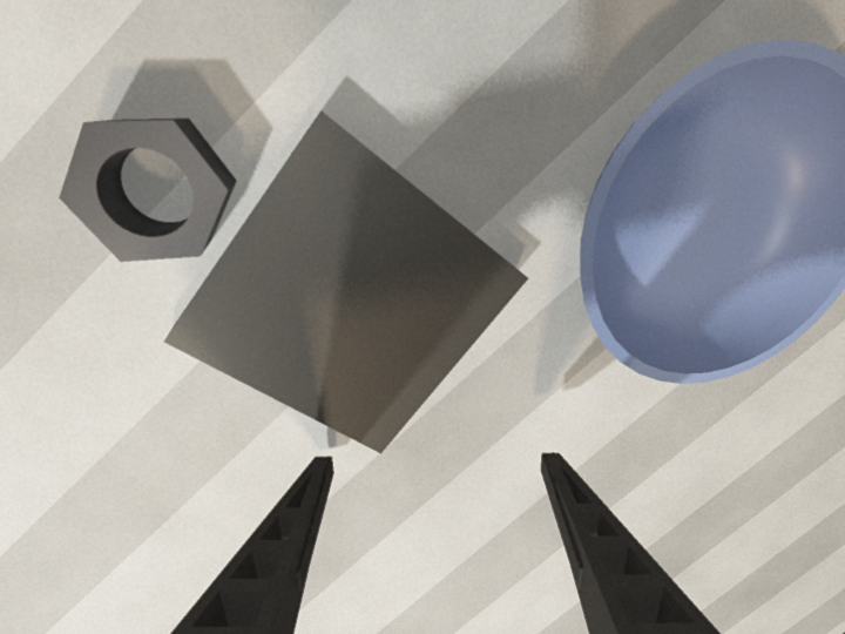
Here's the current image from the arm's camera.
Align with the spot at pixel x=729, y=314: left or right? right
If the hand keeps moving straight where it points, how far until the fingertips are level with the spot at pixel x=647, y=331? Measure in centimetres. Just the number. 1.4
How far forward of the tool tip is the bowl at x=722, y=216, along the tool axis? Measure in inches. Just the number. 0.9
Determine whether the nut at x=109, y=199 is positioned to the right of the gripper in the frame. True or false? False
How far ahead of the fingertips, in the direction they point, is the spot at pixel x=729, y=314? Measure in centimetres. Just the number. 2.1
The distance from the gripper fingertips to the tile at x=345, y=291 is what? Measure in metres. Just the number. 0.054
